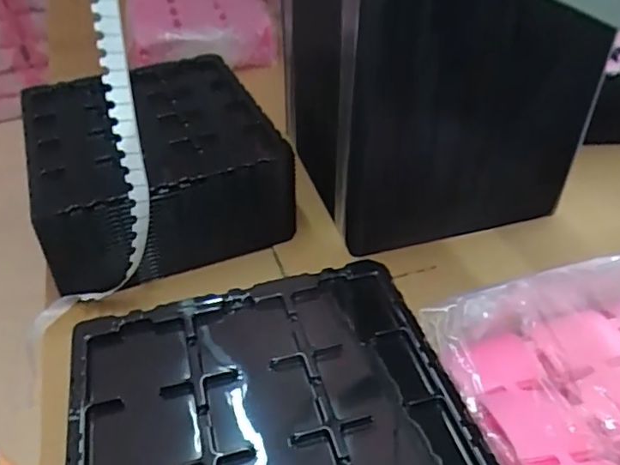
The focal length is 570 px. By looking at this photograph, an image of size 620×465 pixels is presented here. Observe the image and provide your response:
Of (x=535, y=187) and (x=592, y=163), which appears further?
(x=535, y=187)

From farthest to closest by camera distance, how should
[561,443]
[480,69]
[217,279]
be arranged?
[217,279], [480,69], [561,443]

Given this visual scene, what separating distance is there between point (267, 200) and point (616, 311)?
0.433m

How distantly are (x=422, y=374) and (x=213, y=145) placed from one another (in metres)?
0.445

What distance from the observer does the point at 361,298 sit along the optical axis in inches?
24.39

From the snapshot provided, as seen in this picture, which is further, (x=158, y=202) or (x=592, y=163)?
(x=592, y=163)

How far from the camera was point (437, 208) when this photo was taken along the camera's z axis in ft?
3.328

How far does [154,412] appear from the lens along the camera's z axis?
52.0 centimetres

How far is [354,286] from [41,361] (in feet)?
1.446

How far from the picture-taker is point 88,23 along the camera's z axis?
102.0 centimetres

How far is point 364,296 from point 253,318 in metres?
0.123

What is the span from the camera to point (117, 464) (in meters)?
0.481

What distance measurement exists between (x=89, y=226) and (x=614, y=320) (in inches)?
23.72

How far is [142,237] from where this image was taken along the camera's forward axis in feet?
2.263

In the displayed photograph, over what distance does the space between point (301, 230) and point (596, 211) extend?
1.478ft

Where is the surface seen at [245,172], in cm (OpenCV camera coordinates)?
(-8.1, -7.6, 71.2)

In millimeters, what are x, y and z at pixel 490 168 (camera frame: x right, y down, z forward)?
(284, -101, 907)

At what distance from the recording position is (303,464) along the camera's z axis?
65.8 centimetres

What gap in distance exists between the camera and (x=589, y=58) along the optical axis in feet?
2.308

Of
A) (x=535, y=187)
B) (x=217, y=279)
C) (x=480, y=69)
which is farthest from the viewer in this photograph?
(x=535, y=187)

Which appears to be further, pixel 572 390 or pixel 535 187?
pixel 535 187

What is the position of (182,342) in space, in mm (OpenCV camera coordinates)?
(-132, 114, 586)

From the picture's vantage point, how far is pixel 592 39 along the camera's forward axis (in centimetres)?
68.1
